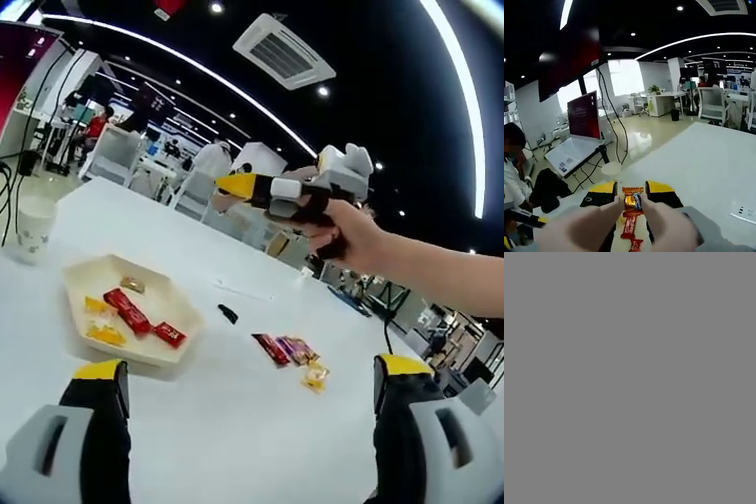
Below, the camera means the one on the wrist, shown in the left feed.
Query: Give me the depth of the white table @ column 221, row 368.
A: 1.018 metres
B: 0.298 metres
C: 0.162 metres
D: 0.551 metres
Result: B
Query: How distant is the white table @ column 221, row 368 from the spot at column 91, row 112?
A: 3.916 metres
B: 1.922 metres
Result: A
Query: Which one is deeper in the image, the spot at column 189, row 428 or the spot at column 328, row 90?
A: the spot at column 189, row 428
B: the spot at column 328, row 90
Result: B
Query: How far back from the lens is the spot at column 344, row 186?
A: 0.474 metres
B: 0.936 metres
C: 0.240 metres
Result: C
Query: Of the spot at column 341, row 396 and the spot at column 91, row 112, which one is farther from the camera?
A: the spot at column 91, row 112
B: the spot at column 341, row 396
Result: A
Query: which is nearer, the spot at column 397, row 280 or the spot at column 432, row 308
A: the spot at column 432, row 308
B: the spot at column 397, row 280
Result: B
